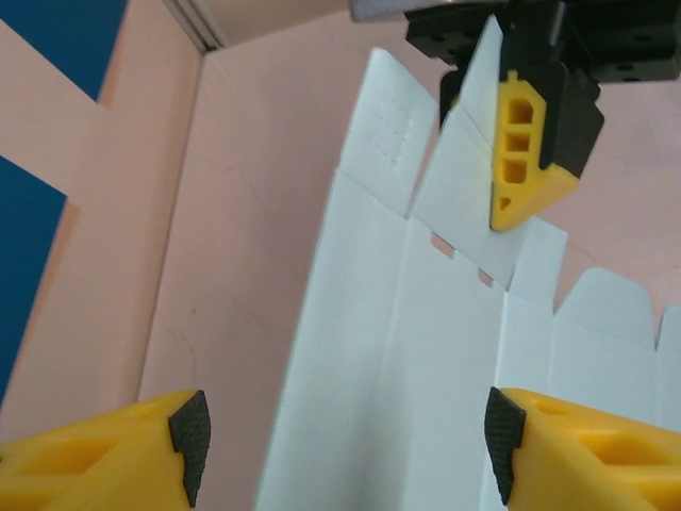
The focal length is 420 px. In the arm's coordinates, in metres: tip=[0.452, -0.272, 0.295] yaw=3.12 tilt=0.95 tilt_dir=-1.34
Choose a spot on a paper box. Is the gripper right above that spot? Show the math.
Paper box: at (426, 351)
Spot straight below the gripper: (412, 429)
Gap right in the image ≈ 0.007 m
Gap up in the image ≈ 0.028 m
Image right, in the arm's axes = (cos(yaw), sin(yaw)) = (cos(3.12), sin(3.12)) = (-1.000, 0.022)
Image up, in the arm's axes = (-sin(yaw), cos(yaw)) = (-0.022, -1.000)
Move = gap right · image right + gap up · image up = 0.007 · (-1.000, 0.022) + 0.028 · (-0.022, -1.000) = (-0.008, -0.028) m
New position = tip + move = (0.452, -0.272) + (-0.008, -0.028) = (0.444, -0.300) m
Distance to move = √((-0.008)² + (-0.028)²) = 0.029 m
Lined up (within 0.02 m)? 0.029 ≥ 0.02, so no
